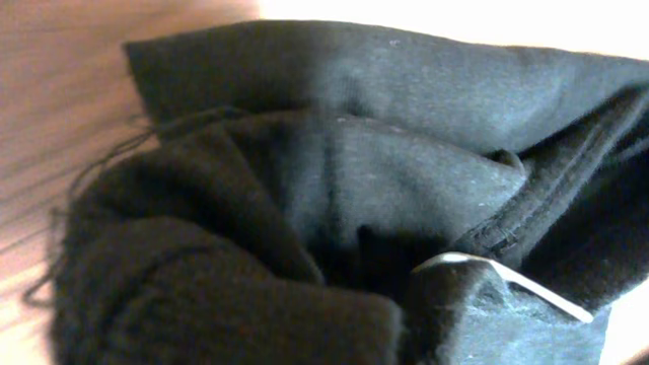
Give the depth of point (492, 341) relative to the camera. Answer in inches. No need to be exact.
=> About 3 inches.
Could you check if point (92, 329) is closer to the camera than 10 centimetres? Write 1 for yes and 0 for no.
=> 1
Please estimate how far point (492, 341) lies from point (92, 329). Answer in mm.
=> Roughly 82 millimetres.
